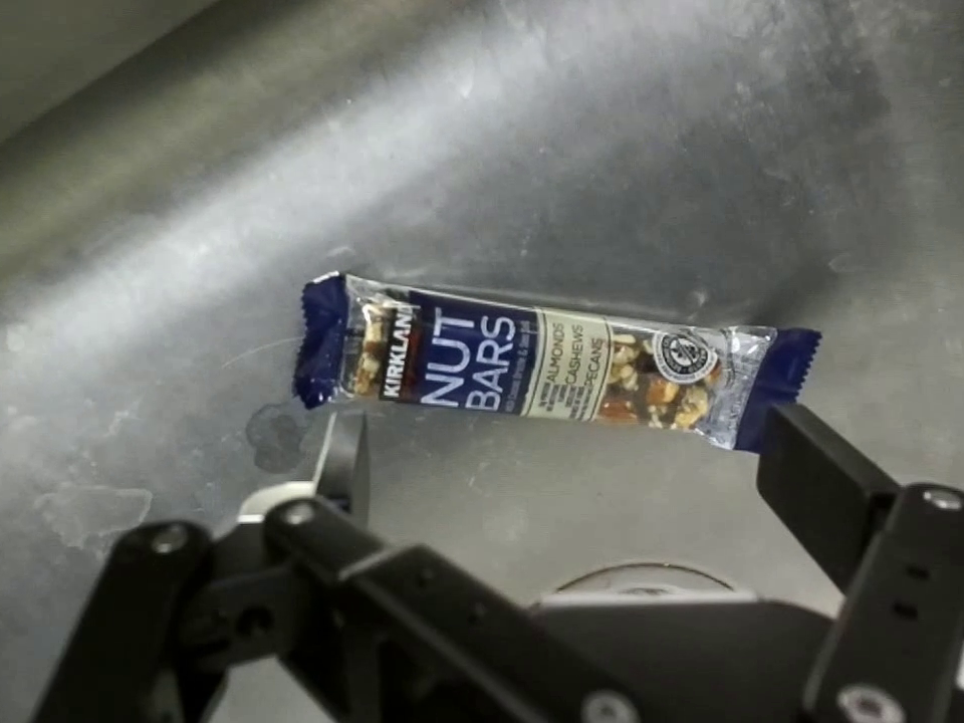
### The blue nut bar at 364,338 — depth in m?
The depth is 0.220 m.

